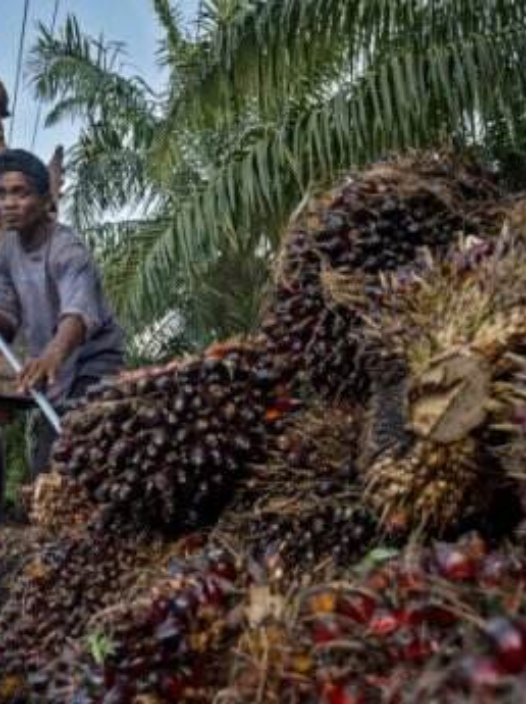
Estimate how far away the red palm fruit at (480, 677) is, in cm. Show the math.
Endpoints: (464, 675), (505, 675)
Physical size: about 3.4 cm
Apparent size = 505 - 464 = 41 px
Focal length: about 930 px
Distance = focal length * physical size / apparent size = 930 * 3.4 / 41 = 77.1 cm
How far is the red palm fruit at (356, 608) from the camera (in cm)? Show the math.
Endpoints: (339, 598), (373, 614)
Physical size: about 4.4 cm
Apparent size = sqrt((373 - 339)^2 + (614 - 598)^2) = 38 px
Distance = focal length * physical size / apparent size = 930 * 4.4 / 38 = 107.7 cm
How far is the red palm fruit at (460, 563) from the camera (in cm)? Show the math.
Endpoints: (433, 559), (482, 559)
Physical size: about 5.5 cm
Apparent size = 482 - 433 = 49 px
Distance = focal length * physical size / apparent size = 930 * 5.5 / 49 = 104.4 cm
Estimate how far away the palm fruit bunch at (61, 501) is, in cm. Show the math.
Endpoints: (29, 504), (93, 504)
Physical size: about 16.5 cm
Apparent size = 93 - 29 = 64 px
Distance = focal length * physical size / apparent size = 930 * 16.5 / 64 = 239.8 cm
